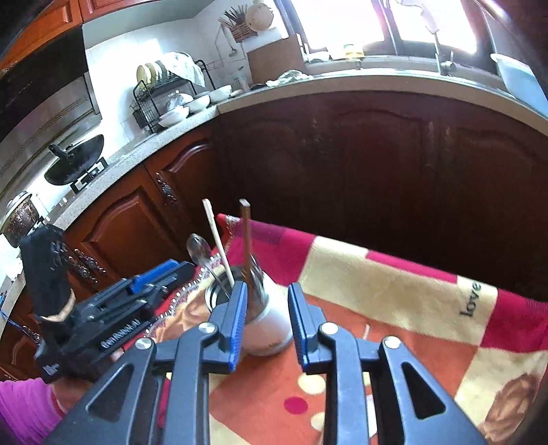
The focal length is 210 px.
Operator: Say the depth of pixel [199, 107]. Tell me briefly.
Robot: 887 mm.
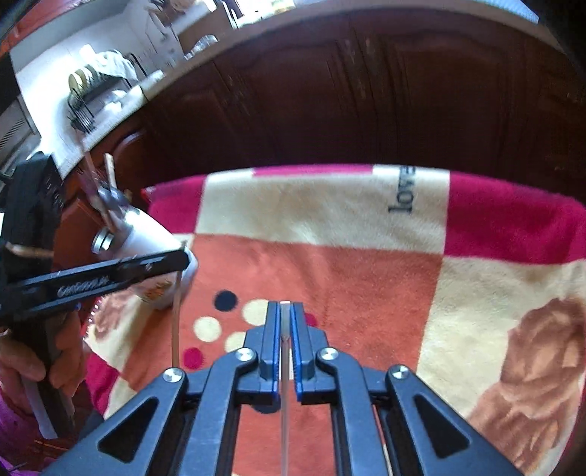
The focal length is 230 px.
Operator: Say the depth of pixel [367, 248]. Tell me briefly.
Robot: 223 mm.
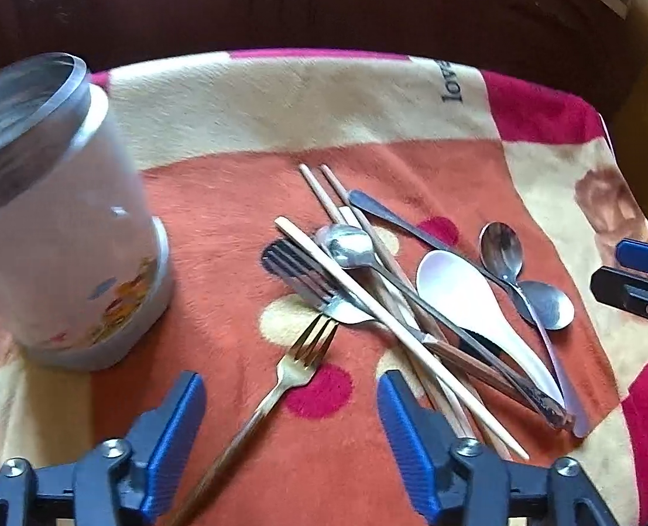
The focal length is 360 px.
Operator: Say the depth of pixel [68, 101]. Tell me briefly.
Robot: 84 mm.
